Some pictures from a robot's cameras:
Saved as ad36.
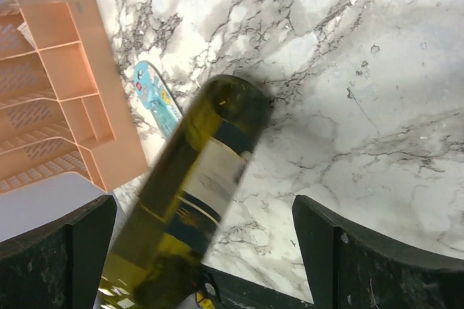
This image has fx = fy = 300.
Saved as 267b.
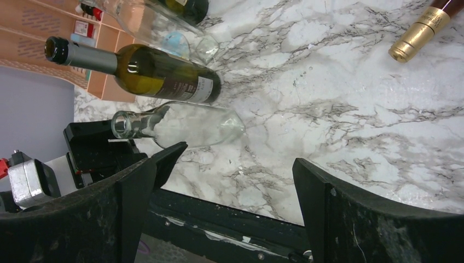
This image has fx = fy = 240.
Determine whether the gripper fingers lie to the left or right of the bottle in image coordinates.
left
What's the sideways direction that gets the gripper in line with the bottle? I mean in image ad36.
left
